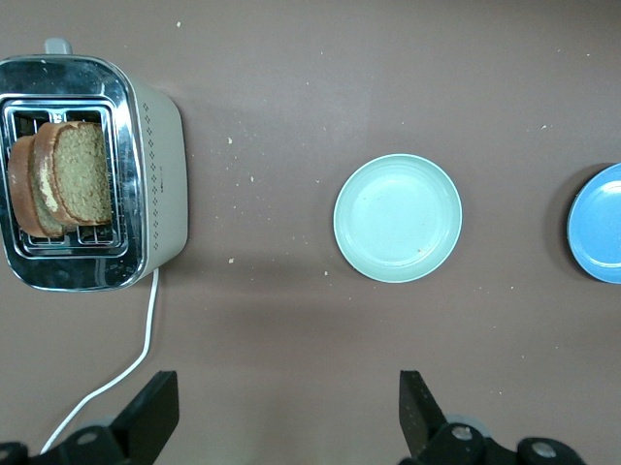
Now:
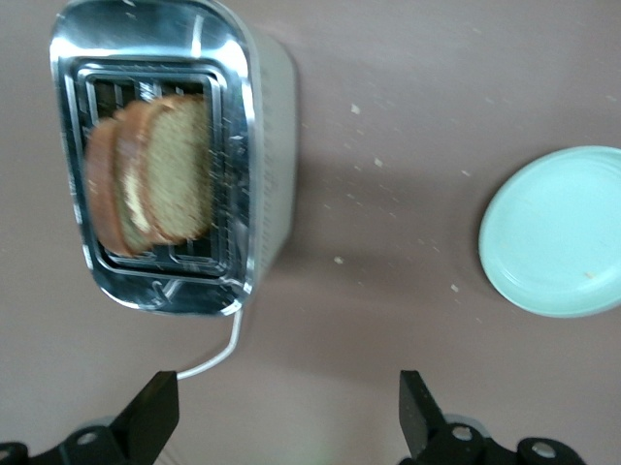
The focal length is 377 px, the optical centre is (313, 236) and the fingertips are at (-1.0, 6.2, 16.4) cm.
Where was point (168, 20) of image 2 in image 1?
[73, 72]
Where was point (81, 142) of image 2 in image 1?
[4, 158]
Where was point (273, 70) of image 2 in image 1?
[153, 107]
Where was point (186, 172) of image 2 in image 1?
[89, 174]
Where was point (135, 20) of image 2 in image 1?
[49, 73]
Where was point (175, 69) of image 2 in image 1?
[78, 103]
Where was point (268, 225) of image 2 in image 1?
[158, 216]
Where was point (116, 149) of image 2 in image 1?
[34, 152]
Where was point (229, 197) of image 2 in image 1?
[122, 190]
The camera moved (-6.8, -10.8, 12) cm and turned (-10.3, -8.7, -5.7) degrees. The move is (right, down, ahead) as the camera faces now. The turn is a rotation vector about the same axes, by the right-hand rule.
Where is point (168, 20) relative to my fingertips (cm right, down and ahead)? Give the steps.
In image 1: (73, 72)
Lens distortion: small
Without the rotation = (73, 72) rotated by (10.3, 8.7, 5.7) degrees = (148, -20)
Parallax in y = -20 - 20 = -40 px
Pixels from centre = -20 - 236 = -256 px
Depth = (focal length * move down - pixels from centre * move ahead) / parallax = (377 * (-10.8) - (-256) * 12) / (-40) = (-4071.6 - (-3072)) / (-40) = -999.6 / (-40) = 25.0 cm
Right of the camera: about -9.8 cm
Down from the camera: about -14.5 cm
Offset = (right, down, depth) - fingertips = (-9.8, -14.5, 25.0) - (-1.0, 6.2, 16.4) = (-8.8, -20.7, 8.6) cm
Would the fingertips close on that exact spot? no
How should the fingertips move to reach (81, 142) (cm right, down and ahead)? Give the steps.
In image 1: (4, 158)
Lens distortion: small
Without the rotation = (4, 158) rotated by (10.3, 8.7, 5.7) degrees = (87, 69)
Parallax in y = 69 - 142 = -73 px
Pixels from centre = 69 - 236 = -167 px
Depth = (focal length * move down - pixels from centre * move ahead) / parallax = (377 * (-10.8) - (-167) * 12) / (-73) = (-4071.6 - (-2004)) / (-73) = -2067.6 / (-73) = 28.3 cm
Right of the camera: about -17.6 cm
Down from the camera: about -7.2 cm
Offset = (right, down, depth) - fingertips = (-17.6, -7.2, 28.3) - (-1.0, 6.2, 16.4) = (-16.6, -13.4, 11.9) cm
Would the fingertips close on that exact spot? no
